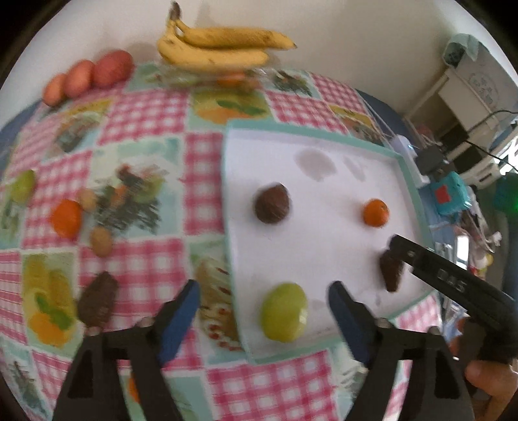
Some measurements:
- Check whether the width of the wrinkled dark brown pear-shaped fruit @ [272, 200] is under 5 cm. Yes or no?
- Yes.
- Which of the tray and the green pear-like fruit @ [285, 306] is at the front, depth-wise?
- The green pear-like fruit.
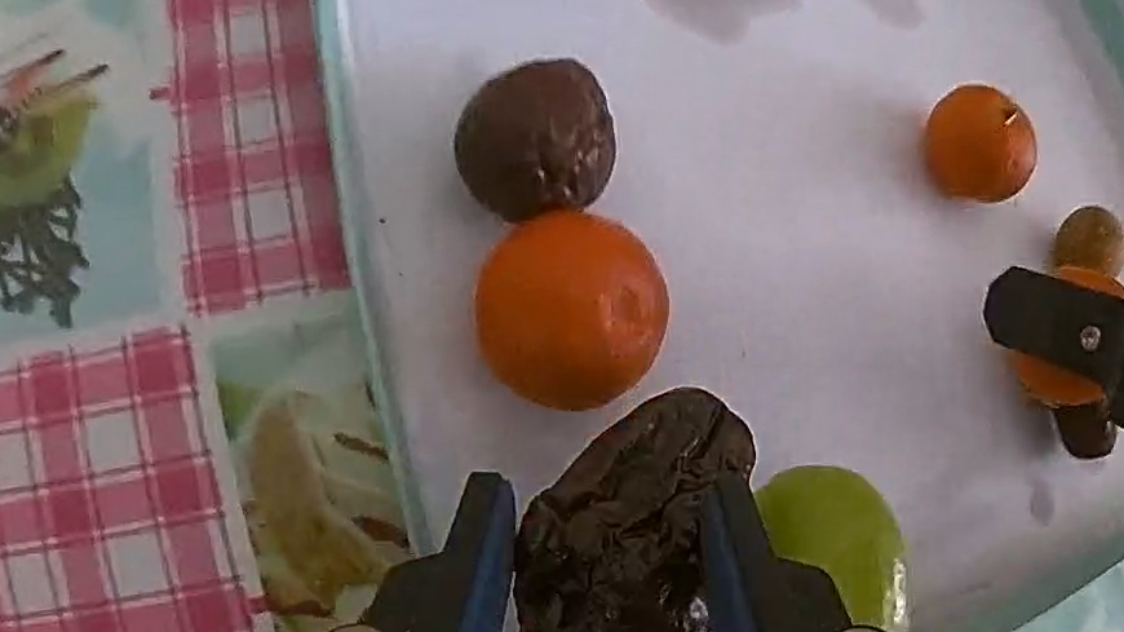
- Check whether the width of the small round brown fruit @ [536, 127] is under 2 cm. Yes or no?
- No.
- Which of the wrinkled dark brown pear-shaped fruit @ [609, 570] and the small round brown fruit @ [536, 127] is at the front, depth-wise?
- The wrinkled dark brown pear-shaped fruit.
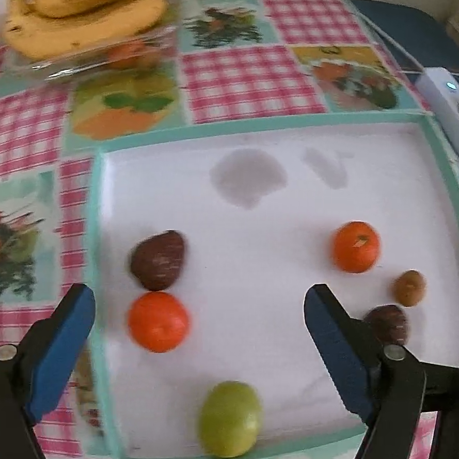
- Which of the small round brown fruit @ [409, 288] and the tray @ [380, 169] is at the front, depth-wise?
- The small round brown fruit.
